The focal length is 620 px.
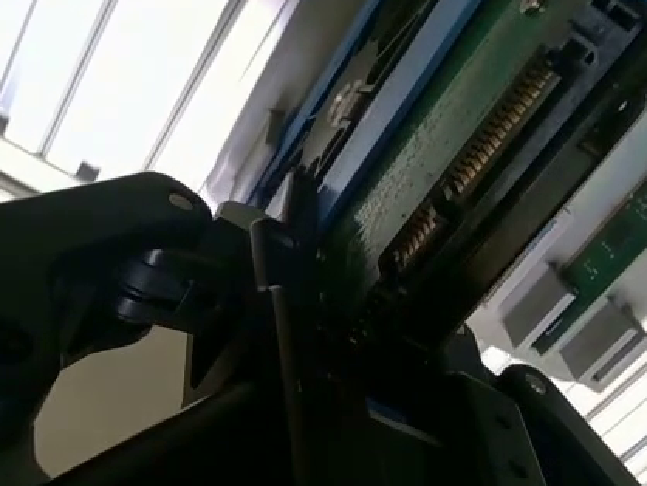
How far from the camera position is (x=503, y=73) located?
0.330ft

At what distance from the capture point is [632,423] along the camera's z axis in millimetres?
328

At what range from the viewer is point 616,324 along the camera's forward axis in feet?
0.884

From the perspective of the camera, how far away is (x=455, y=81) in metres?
0.115

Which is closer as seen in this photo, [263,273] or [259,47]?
[263,273]

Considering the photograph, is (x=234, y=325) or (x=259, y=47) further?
(x=259, y=47)

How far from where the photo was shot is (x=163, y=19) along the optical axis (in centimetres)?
22.9

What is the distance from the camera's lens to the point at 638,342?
26.4 cm

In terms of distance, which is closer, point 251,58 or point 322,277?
point 322,277

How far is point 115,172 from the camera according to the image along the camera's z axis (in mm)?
259

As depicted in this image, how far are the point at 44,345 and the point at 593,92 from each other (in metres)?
0.084

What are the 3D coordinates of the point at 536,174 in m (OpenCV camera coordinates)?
(0.034, -0.011, 0.098)

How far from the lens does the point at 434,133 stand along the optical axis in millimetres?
114

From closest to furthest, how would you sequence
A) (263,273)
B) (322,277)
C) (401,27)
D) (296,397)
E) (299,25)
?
(296,397) < (263,273) < (322,277) < (401,27) < (299,25)

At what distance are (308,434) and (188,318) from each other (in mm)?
41

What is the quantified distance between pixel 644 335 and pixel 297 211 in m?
0.193

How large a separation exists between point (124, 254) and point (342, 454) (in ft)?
0.154

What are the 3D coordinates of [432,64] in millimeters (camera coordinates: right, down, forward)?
(22, -36, 124)

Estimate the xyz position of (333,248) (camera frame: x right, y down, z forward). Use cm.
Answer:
(0.2, 0.1, 13.1)

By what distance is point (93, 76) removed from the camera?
0.785 feet

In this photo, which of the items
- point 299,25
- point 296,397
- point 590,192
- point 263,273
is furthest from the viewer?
point 590,192

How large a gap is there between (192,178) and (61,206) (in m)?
0.169

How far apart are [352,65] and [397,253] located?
0.325 feet
